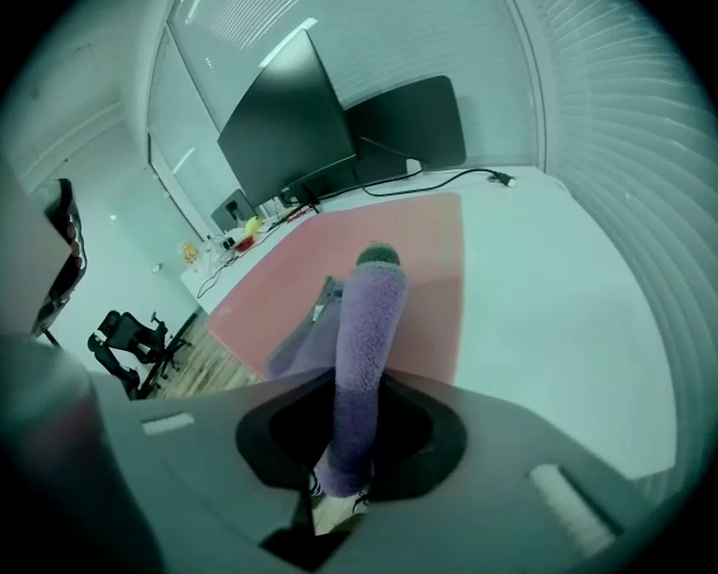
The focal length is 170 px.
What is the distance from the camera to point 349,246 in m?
0.305

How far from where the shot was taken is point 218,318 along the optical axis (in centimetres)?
30.6

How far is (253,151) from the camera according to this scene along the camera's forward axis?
19.19 inches

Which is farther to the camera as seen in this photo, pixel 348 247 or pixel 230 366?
pixel 230 366

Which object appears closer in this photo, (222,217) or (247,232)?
(247,232)

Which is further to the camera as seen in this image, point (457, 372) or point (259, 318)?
point (259, 318)

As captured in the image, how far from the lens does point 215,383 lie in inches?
52.89

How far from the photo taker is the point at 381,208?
0.374 meters

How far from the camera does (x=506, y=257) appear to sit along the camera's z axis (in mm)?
171

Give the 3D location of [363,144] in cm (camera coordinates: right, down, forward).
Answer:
(1.3, -45.4, 46.4)

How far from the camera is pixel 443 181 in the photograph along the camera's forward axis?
384 millimetres

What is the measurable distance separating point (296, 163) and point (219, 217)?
141.3cm

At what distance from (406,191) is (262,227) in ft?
2.144

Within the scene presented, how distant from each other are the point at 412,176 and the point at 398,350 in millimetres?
540

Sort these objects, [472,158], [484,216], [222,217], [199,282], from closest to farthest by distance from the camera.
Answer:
[484,216] < [472,158] < [199,282] < [222,217]

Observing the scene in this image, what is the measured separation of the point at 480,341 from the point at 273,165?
2.377ft

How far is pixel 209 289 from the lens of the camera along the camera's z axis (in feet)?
1.643

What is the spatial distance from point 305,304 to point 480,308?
211 millimetres

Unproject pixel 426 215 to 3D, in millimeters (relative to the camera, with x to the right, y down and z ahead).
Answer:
(119, -127, 286)

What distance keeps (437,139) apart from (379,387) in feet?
1.872

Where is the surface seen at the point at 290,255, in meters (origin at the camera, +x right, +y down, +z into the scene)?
(-0.155, -0.070, 0.378)

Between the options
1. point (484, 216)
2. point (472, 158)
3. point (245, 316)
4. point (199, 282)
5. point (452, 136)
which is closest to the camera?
point (484, 216)

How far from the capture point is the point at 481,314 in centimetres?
14.5
